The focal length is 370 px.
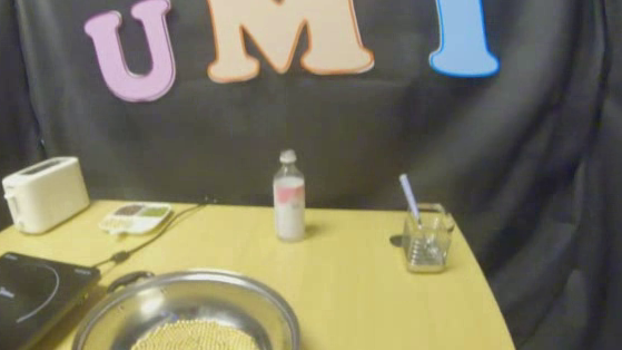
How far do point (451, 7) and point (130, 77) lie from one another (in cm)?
80.2

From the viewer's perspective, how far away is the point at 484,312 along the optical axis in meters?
0.479

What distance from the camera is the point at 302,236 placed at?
713 millimetres

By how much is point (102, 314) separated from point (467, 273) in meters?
0.593

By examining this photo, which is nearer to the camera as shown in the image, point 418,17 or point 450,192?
point 418,17

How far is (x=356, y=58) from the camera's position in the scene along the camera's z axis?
751 millimetres

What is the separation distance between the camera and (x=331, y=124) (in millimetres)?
810

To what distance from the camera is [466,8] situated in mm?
681

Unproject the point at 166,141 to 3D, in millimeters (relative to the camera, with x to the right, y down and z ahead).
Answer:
(-363, -105, 855)

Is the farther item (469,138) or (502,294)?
(502,294)

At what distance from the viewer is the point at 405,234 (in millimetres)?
646

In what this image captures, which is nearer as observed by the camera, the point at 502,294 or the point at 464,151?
the point at 464,151

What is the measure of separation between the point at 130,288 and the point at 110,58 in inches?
27.51

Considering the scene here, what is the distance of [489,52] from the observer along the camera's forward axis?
71.0 centimetres

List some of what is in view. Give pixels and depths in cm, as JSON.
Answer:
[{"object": "pot", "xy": [184, 336], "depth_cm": 41.4}, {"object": "cooktop", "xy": [5, 314], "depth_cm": 33.0}]

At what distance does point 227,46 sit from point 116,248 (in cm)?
56.8

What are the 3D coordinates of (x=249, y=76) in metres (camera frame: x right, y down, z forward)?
(-0.129, -0.258, 0.786)

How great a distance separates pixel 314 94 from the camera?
78.9 centimetres
